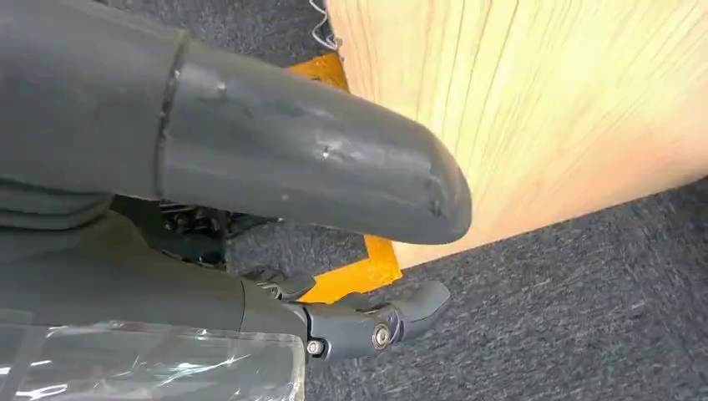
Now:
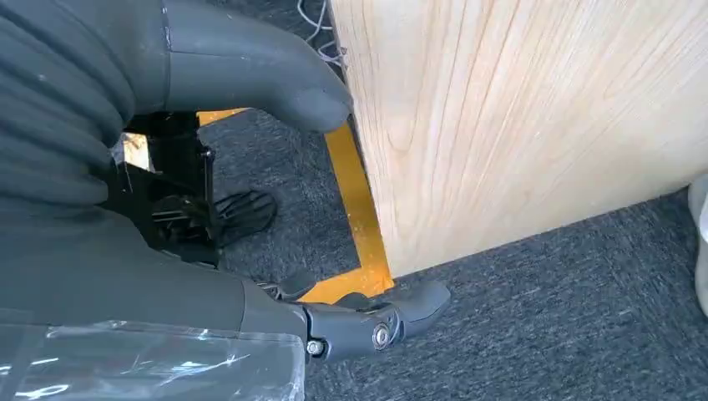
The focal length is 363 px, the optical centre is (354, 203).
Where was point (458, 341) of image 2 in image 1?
[466, 332]
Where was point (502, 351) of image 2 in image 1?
[510, 342]
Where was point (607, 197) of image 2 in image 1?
[621, 188]
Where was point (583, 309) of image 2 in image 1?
[594, 302]
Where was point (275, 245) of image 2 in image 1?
[284, 235]
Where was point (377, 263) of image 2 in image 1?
[385, 253]
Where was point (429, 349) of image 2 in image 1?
[437, 340]
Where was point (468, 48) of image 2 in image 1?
[471, 36]
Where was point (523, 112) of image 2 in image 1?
[530, 101]
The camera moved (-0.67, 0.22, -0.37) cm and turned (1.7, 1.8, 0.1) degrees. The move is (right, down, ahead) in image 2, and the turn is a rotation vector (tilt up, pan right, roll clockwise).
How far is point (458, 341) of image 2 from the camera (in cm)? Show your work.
Same point in image 1: (466, 332)
Lens distortion: small
Without the rotation = (466, 332) rotated by (-1.7, -1.8, -0.1) degrees = (455, 343)
Shift in x = 455 - 458 = -3 px, too small to triangulate
Depth by eye ≈ 69.5 cm
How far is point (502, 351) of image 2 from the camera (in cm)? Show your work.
Same point in image 1: (510, 342)
Lens distortion: small
Without the rotation = (510, 342) rotated by (-1.7, -1.8, -0.1) degrees = (499, 352)
Shift in x = 499 - 502 = -3 px, too small to triangulate
Depth by eye ≈ 68.1 cm
